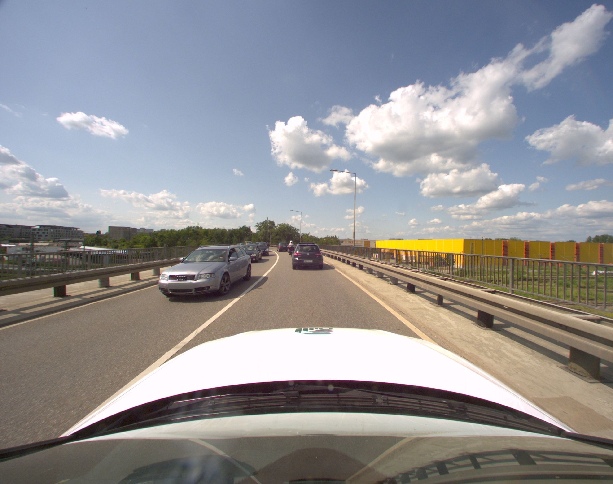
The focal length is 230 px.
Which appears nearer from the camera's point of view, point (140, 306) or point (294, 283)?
point (140, 306)

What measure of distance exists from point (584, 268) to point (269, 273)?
401 inches

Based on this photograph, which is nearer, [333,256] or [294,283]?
[294,283]

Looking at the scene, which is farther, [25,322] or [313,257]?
[313,257]

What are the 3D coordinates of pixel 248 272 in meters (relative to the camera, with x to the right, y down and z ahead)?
(-2.53, 1.29, 9.40)

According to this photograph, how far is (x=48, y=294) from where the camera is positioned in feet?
21.5

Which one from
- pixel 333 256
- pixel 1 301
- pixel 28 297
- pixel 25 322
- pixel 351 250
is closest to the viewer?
pixel 25 322

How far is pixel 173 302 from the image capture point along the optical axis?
6.03m

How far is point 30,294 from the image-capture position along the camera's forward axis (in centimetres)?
639

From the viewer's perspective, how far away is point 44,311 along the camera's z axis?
522cm

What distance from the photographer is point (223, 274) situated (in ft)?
21.9

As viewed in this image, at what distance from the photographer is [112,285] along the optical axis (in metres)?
8.02

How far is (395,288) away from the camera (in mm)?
6997

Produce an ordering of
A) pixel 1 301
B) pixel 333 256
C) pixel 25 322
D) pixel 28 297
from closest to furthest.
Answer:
pixel 25 322 → pixel 1 301 → pixel 28 297 → pixel 333 256

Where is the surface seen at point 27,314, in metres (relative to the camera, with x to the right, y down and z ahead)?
(-6.14, 1.59, 4.97)

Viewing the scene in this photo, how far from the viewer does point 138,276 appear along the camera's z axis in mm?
8943

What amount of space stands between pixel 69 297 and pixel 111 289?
48.4 inches

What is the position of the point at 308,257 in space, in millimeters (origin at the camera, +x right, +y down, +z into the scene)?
(-109, 844, 11860)

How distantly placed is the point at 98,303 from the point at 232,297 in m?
3.35

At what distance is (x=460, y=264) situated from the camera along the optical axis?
8.40 metres

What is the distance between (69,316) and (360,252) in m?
18.4

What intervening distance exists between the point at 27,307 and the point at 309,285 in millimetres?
7100

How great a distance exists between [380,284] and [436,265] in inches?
143
